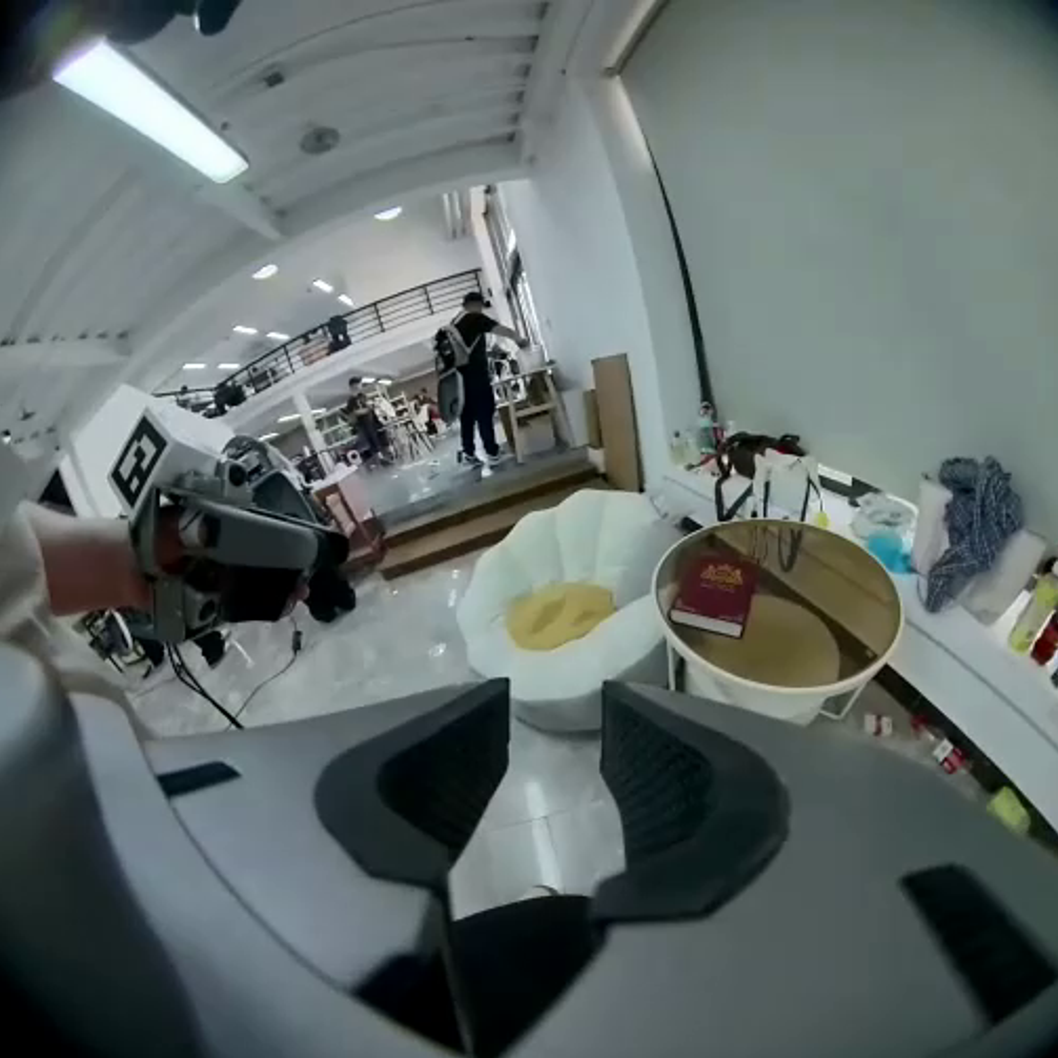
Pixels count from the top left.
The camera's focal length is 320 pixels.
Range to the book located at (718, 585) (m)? The camera is 0.663 m from the book located at (718, 585).
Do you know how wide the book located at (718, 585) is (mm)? Best guess: 156 mm.
